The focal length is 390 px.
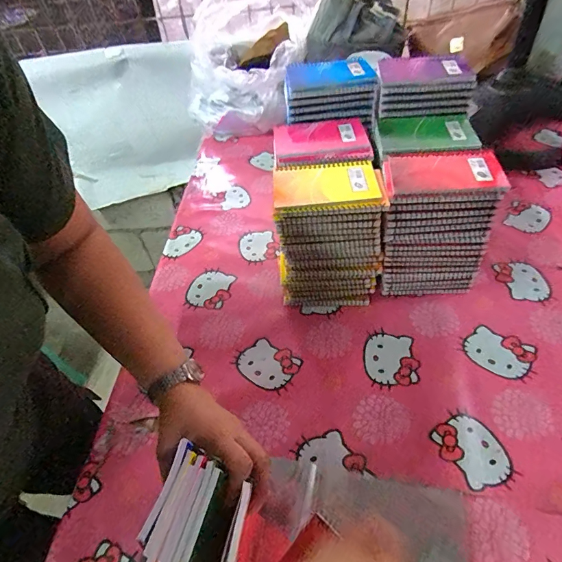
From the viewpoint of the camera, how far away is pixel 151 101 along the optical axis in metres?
1.090

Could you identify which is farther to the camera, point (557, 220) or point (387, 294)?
point (557, 220)

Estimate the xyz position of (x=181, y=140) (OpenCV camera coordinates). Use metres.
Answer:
(-0.287, -0.406, 1.116)

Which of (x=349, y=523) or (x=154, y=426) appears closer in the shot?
(x=349, y=523)

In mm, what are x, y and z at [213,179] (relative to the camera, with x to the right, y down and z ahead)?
(-150, -224, 855)

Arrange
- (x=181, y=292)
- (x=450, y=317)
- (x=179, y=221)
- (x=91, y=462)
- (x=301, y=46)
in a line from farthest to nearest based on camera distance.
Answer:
1. (x=301, y=46)
2. (x=179, y=221)
3. (x=181, y=292)
4. (x=450, y=317)
5. (x=91, y=462)

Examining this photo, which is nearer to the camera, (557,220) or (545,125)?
(557,220)

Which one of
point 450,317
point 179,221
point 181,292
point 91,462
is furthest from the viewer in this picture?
point 179,221

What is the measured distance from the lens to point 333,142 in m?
0.567

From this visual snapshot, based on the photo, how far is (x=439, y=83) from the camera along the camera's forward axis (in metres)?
0.564

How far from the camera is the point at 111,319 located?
0.415 meters

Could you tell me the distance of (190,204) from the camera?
2.630ft

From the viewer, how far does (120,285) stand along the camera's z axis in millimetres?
423

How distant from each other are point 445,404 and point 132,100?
1.105 meters

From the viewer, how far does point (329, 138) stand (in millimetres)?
567

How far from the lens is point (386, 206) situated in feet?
1.541

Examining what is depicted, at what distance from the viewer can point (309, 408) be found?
49.8 centimetres

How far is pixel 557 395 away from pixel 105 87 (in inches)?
49.27

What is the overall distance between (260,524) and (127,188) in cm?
105.4

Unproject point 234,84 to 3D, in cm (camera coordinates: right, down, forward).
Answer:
(-10.6, -44.9, 88.2)

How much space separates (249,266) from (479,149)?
1.266 feet

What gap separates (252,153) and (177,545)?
77.5 centimetres

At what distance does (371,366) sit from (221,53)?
865 mm
